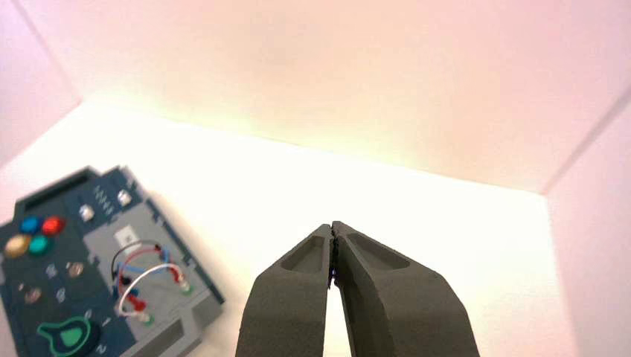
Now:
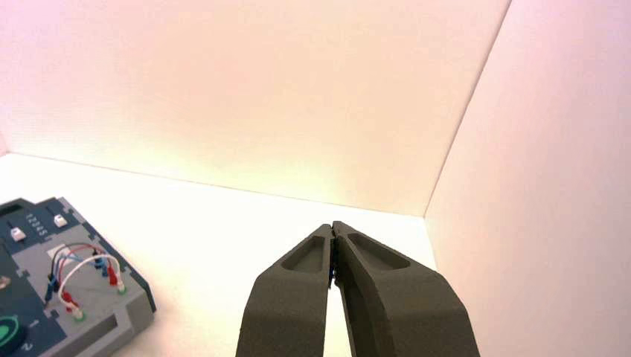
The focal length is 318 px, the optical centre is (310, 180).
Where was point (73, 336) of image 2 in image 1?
[142, 342]
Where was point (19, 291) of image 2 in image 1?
[91, 282]
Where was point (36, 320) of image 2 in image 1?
[108, 318]
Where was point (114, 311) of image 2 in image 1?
[181, 315]
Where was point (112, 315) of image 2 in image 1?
[179, 320]
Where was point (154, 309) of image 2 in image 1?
[221, 302]
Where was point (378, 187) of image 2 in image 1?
[487, 157]
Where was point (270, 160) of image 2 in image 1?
[348, 119]
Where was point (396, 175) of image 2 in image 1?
[517, 143]
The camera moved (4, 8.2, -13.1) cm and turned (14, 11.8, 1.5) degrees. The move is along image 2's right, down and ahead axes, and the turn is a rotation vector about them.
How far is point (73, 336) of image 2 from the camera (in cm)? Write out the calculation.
In image 1: (142, 342)
Lens distortion: small
Corrected for the turn = (142, 342) rotated by (-14, -11.8, -1.5) degrees = (5, 506)
Disparity in y = 506 − 336 = 170 px
Pixels from centre = 506 − 180 = 326 px
Depth = (focal length × move down − pixels from centre × move ahead) ÷ disparity = (318 × 8.2 − 326 × (-13.1)) ÷ 170 = (2607.6 − (-4270.6)) ÷ 170 = 6878.2 ÷ 170 = 40.5 cm
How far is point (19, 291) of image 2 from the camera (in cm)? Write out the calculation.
In image 1: (91, 282)
Lens distortion: small
Corrected for the turn = (91, 282) rotated by (-14, -11.8, -1.5) degrees = (-62, 421)
Disparity in y = 421 − 291 = 130 px
Pixels from centre = 421 − 180 = 241 px
Depth = (focal length × move down − pixels from centre × move ahead) ÷ disparity = (318 × 8.2 − 241 × (-13.1)) ÷ 130 = (2607.6 − (-3157.1)) ÷ 130 = 5764.7 ÷ 130 = 44.3 cm
